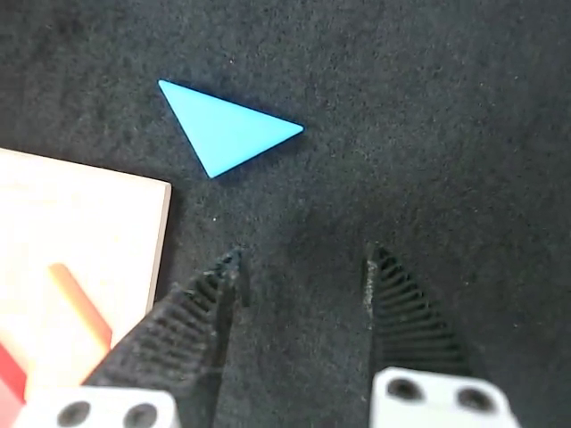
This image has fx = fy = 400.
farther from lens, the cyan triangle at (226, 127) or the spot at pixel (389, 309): cyan triangle at (226, 127)
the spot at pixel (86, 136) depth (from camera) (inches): 5
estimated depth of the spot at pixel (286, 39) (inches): 5
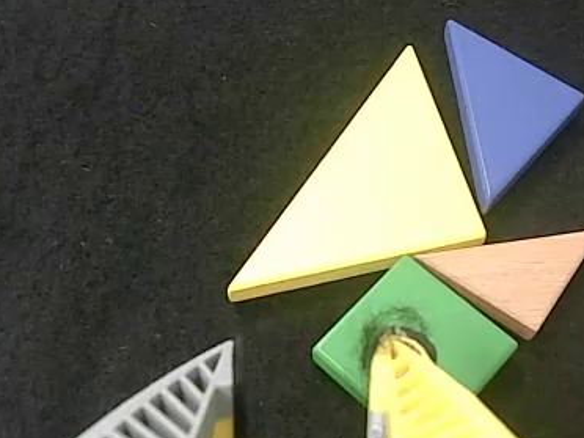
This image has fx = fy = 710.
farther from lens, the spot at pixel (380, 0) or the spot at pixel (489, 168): spot at pixel (380, 0)
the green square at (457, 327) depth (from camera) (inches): 7
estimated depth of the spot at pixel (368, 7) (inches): 9
